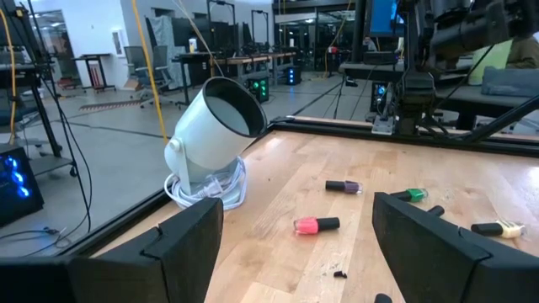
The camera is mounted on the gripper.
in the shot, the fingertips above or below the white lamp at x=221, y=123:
below
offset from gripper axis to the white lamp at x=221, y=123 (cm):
left: 7.5; down: 2.7
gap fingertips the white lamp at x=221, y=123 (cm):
26.0
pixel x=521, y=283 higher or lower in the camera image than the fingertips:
lower
